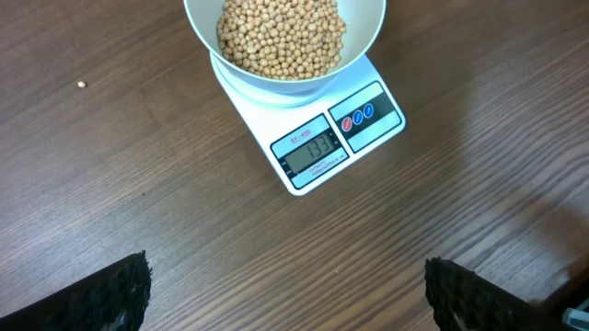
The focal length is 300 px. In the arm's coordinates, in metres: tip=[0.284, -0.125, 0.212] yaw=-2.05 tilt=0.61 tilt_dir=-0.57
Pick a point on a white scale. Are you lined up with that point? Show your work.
White scale: pixel (317, 130)
Going straight down, the gripper lands at: (280, 229)
Offset right in the image ≈ 0.037 m
Offset up in the image ≈ 0.104 m
Image right, in the arm's axes = (cos(yaw), sin(yaw)) = (cos(-2.05), sin(-2.05)) = (-0.461, -0.887)
Image up, in the arm's axes = (-sin(yaw), cos(yaw)) = (0.887, -0.461)
Move = offset right × image right + offset up × image up = 0.037 × (-0.461, -0.887) + 0.104 × (0.887, -0.461) = (0.075, -0.081) m
New position = tip + move = (0.284, -0.125) + (0.075, -0.081) = (0.359, -0.206) m
Length of the move = √(0.075² + (-0.081)²) = 0.110 m
Lined up (within 0.02 m)? 0.110 ≥ 0.02, so no
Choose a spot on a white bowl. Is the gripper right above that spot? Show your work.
White bowl: pixel (361, 13)
Going straight down, the gripper lands at: (280, 229)
Offset right in the image ≈ 0.071 m
Offset up in the image ≈ 0.204 m
Image right, in the arm's axes = (cos(yaw), sin(yaw)) = (cos(-2.05), sin(-2.05)) = (-0.461, -0.887)
Image up, in the arm's axes = (-sin(yaw), cos(yaw)) = (0.887, -0.461)
Move = offset right × image right + offset up × image up = 0.071 × (-0.461, -0.887) + 0.204 × (0.887, -0.461) = (0.148, -0.157) m
New position = tip + move = (0.284, -0.125) + (0.148, -0.157) = (0.432, -0.282) m
Length of the move = √(0.148² + (-0.157)²) = 0.216 m
Lined up (within 0.02 m)? 0.216 ≥ 0.02, so no
